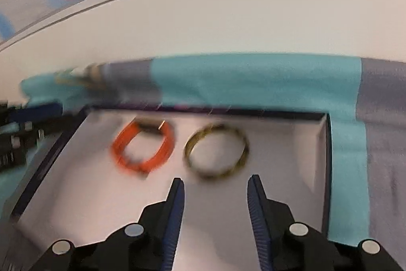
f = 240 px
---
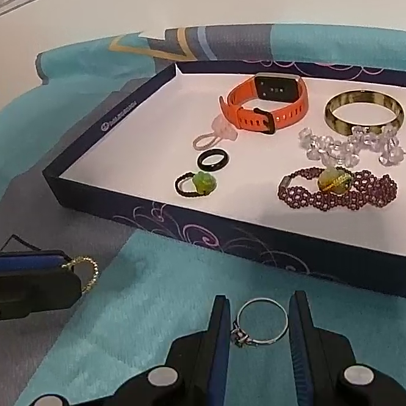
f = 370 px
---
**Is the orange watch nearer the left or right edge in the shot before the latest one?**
left

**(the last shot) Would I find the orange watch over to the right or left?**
right

